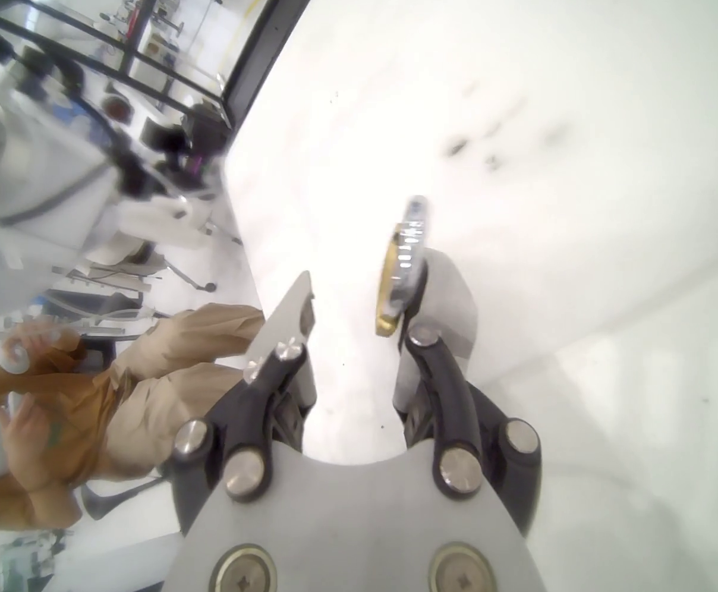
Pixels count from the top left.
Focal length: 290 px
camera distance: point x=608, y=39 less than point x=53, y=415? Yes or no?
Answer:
yes
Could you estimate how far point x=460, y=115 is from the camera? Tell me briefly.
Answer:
Roughly 154 millimetres from the viewpoint.
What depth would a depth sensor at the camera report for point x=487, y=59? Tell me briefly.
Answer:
Depth: 145 millimetres.
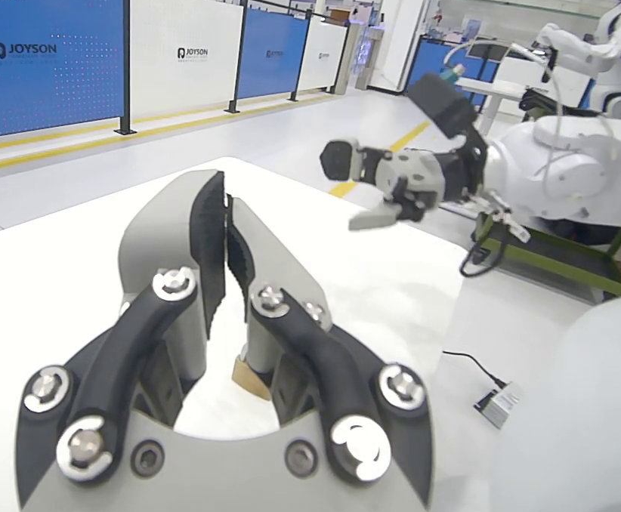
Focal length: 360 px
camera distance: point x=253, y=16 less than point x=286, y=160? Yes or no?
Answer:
no
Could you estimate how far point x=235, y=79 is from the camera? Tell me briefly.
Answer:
Roughly 3439 millimetres from the viewpoint.
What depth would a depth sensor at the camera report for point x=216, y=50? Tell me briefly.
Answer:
Depth: 2999 millimetres.
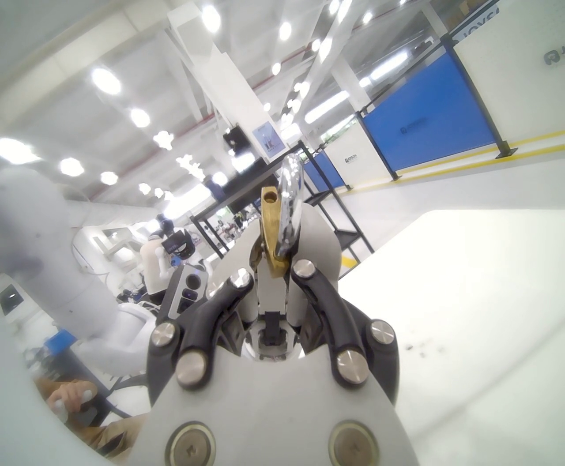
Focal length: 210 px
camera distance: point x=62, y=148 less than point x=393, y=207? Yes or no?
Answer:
no
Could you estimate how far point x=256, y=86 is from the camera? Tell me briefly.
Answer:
Roughly 5028 millimetres from the viewpoint.
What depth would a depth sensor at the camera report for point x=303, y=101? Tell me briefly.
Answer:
Depth: 5913 millimetres.
